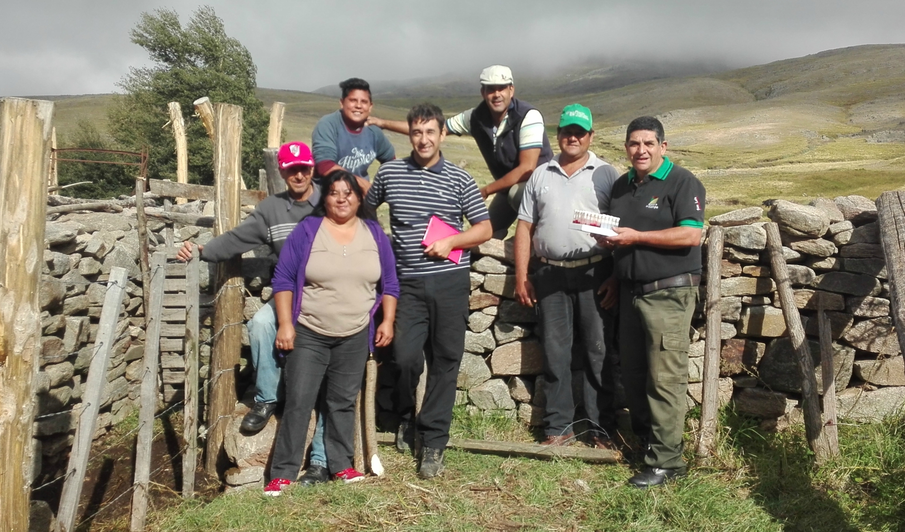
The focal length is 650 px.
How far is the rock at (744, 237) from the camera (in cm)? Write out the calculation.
Endpoints: (724, 237), (766, 237)
Real size ≈ 38.0 cm
Size in the image = 766 - 724 = 42 px
Depth = focal length * real size / size in the image = 650 * 38.0 / 42 = 588.1 cm
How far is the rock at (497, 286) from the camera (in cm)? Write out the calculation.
Endpoints: (483, 286), (515, 286)
Real size ≈ 29.8 cm
Size in the image = 515 - 483 = 32 px
Depth = focal length * real size / size in the image = 650 * 29.8 / 32 = 605.3 cm
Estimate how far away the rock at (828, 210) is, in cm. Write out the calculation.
Endpoints: (816, 198), (843, 220)
Real size ≈ 32.9 cm
Size in the image = sqrt((843 - 816)^2 + (220 - 198)^2) = 35 px
Depth = focal length * real size / size in the image = 650 * 32.9 / 35 = 611.0 cm
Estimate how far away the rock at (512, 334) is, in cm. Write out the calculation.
Endpoints: (495, 339), (530, 328)
Real size ≈ 34.6 cm
Size in the image = sqrt((530 - 495)^2 + (339 - 328)^2) = 37 px
Depth = focal length * real size / size in the image = 650 * 34.6 / 37 = 607.8 cm
